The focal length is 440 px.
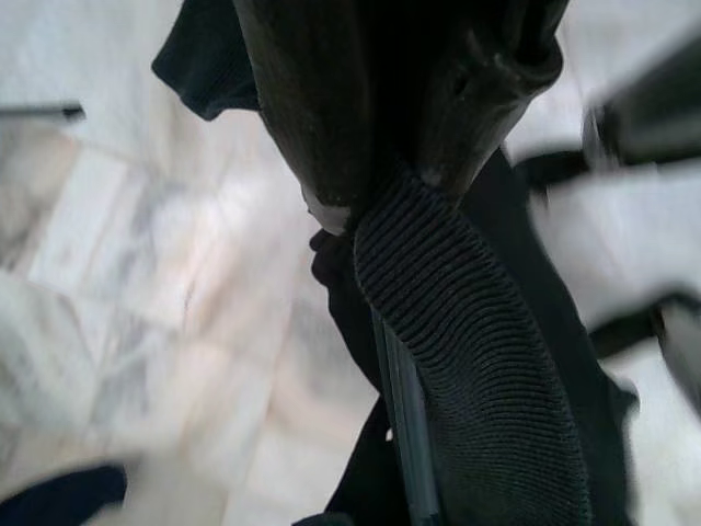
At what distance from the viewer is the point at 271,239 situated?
2.641 ft

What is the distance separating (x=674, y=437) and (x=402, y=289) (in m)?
0.847

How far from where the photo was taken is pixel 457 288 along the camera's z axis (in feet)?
0.230

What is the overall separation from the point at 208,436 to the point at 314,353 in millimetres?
288

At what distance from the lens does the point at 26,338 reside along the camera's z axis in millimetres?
940

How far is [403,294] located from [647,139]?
37.2 centimetres

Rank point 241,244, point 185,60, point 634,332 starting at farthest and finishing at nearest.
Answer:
point 241,244 > point 634,332 > point 185,60

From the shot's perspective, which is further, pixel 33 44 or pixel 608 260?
pixel 33 44

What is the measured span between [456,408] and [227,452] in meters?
0.886

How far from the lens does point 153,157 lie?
837mm

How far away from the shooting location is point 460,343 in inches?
2.93

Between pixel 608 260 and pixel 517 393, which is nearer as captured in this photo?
pixel 517 393

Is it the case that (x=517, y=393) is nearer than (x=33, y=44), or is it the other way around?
(x=517, y=393)

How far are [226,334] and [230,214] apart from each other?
0.757 ft

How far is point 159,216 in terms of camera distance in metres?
0.847

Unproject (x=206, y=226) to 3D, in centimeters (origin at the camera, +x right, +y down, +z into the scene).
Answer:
(-27.3, -8.6, 82.8)

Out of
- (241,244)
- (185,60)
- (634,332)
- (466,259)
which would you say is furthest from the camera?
(241,244)

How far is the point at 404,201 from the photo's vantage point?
2.65 inches

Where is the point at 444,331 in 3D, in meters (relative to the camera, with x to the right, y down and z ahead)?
(0.016, 0.010, 0.075)

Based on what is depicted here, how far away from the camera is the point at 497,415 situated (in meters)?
0.079

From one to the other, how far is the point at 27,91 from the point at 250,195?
1.774ft

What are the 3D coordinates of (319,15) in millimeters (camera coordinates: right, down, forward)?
(-5, -38, 64)

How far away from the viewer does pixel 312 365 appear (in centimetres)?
81.2
